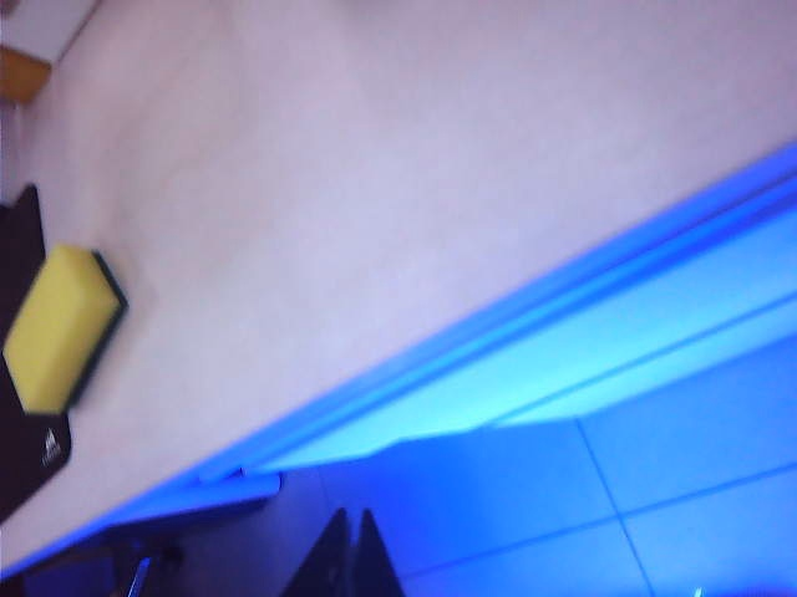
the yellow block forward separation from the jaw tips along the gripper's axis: 247 millimetres
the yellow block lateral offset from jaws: left: 215 millimetres
